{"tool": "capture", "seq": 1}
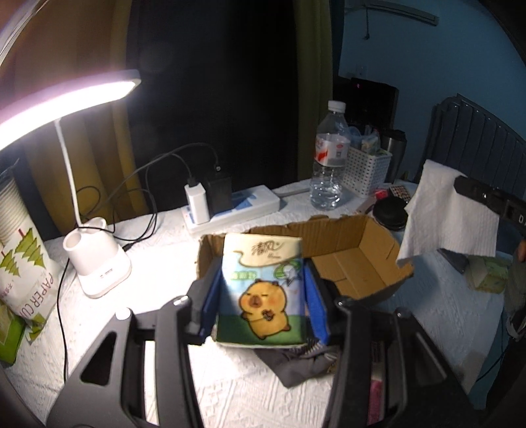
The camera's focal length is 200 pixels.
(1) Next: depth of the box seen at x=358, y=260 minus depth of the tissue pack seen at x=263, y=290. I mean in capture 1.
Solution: 200 mm
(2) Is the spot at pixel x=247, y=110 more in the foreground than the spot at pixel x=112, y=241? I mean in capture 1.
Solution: nope
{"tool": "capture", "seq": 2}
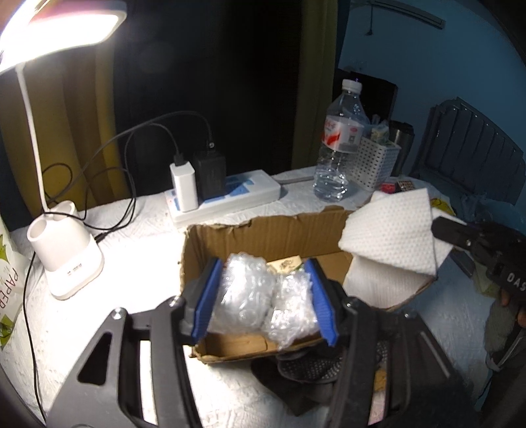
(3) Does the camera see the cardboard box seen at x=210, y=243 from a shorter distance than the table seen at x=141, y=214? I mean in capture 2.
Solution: yep
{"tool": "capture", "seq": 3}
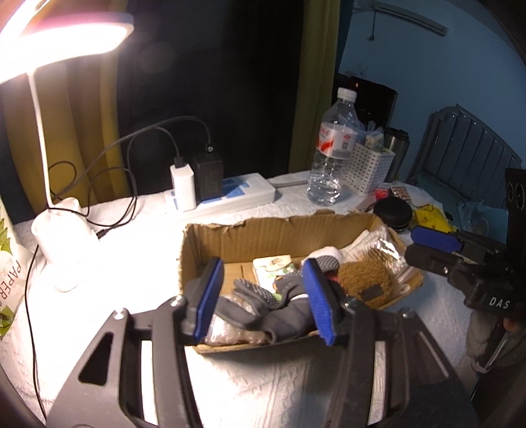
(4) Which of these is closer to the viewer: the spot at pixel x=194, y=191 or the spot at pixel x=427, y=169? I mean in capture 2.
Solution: the spot at pixel x=194, y=191
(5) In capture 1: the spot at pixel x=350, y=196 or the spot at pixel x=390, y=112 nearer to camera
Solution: the spot at pixel x=350, y=196
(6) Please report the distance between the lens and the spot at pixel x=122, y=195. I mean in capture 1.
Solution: 435 mm
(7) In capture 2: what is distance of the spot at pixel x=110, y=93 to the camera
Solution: 268 mm
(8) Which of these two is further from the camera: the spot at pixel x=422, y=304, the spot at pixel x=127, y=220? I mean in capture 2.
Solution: the spot at pixel x=127, y=220
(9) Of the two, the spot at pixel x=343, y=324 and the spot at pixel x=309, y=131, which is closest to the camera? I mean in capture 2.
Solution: the spot at pixel x=343, y=324
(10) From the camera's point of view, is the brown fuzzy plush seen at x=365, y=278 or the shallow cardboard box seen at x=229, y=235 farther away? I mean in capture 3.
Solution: the shallow cardboard box
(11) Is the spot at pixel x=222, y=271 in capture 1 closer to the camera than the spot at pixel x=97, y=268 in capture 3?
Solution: yep
